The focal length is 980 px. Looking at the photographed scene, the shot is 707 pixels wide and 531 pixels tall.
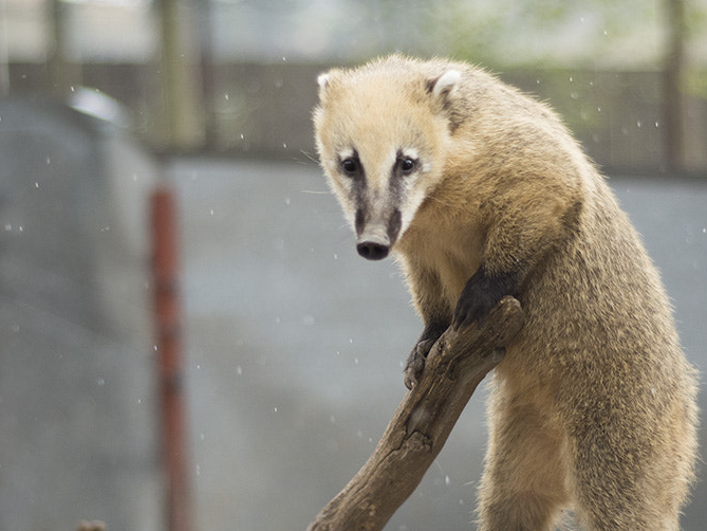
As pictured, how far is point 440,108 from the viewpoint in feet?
7.62

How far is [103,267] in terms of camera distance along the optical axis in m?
5.25

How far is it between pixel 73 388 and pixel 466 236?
3.49 m

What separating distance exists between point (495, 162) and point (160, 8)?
11.1ft

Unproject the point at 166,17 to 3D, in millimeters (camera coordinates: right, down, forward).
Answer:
(-973, -1292, 5220)

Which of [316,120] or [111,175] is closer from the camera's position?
[316,120]

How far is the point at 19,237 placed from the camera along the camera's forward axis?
535 cm

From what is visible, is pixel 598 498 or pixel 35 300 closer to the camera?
pixel 598 498

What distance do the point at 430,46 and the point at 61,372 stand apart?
2595mm

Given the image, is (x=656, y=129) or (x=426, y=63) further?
(x=656, y=129)

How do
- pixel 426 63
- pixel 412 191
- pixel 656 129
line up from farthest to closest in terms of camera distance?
1. pixel 656 129
2. pixel 426 63
3. pixel 412 191

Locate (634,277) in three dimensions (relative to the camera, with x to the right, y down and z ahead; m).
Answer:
(0.70, 0.03, 2.43)

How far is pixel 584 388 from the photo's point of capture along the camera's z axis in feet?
7.66

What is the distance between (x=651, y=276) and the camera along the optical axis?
2553mm

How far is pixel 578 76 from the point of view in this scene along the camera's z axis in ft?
16.2

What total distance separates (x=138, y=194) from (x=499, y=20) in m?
2.07

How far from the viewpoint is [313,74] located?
5135 mm

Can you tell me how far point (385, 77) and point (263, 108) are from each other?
291 centimetres

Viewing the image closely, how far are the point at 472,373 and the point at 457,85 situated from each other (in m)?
0.69

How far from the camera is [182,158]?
5.15 metres

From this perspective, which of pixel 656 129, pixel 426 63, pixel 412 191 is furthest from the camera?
pixel 656 129

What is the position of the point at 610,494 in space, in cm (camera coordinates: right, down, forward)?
(61, 54, 228)

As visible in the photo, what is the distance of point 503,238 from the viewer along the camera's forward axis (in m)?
2.23
